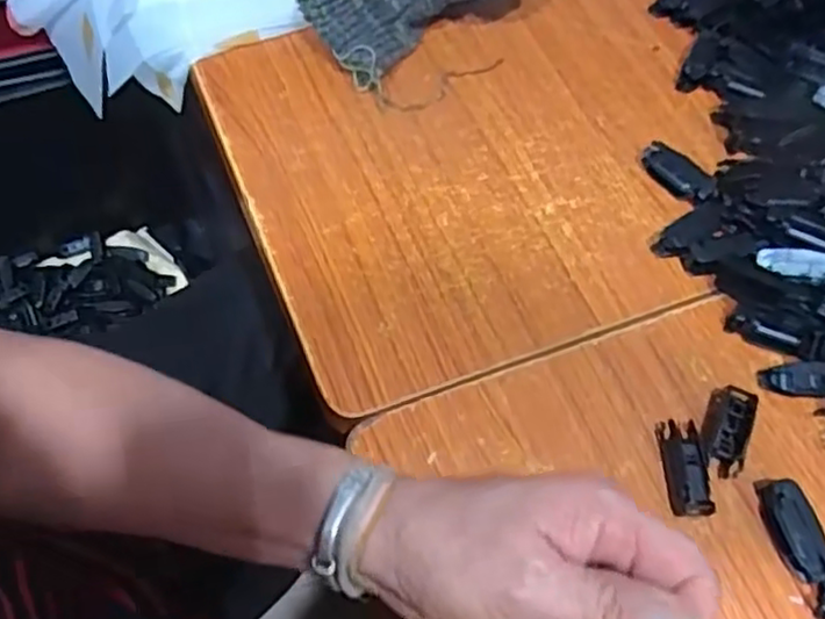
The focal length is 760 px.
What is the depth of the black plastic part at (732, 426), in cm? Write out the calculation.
Edge pixels: (743, 389), (719, 477)
Real size ≈ 4.7 cm
Size in the image = √((743 - 719)² + (477 - 389)²) = 91 px
Depth = focal length · real size / size in the image = 760 · 4.7 / 91 = 39.3 cm
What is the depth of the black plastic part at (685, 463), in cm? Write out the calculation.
Edge pixels: (673, 420), (693, 518)
Real size ≈ 5.0 cm
Size in the image = √((693 - 673)² + (518 - 420)²) = 100 px
Depth = focal length · real size / size in the image = 760 · 5.0 / 100 = 38.0 cm
